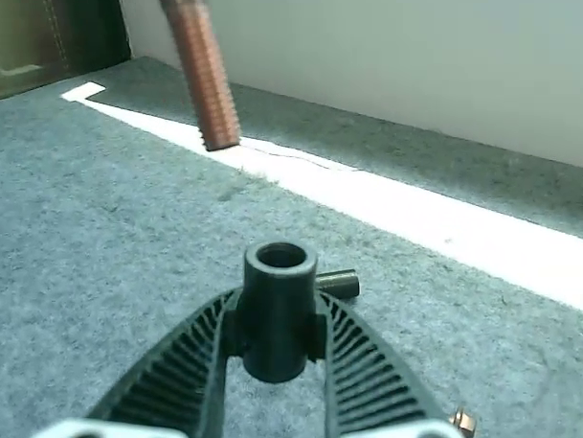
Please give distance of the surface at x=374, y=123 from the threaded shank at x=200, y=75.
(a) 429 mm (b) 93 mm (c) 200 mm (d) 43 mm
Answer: (a) 429 mm
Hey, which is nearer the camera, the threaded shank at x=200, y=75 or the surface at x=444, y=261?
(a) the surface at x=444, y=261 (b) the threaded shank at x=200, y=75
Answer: (b) the threaded shank at x=200, y=75
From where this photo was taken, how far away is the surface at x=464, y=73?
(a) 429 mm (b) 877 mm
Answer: (a) 429 mm
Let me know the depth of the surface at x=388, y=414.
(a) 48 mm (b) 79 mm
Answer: (b) 79 mm
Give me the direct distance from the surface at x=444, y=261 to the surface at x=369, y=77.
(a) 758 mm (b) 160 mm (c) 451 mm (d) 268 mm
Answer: (d) 268 mm
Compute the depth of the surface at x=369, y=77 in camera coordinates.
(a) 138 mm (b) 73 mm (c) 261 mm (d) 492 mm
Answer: (d) 492 mm
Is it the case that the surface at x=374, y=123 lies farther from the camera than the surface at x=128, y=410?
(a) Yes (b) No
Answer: (a) Yes
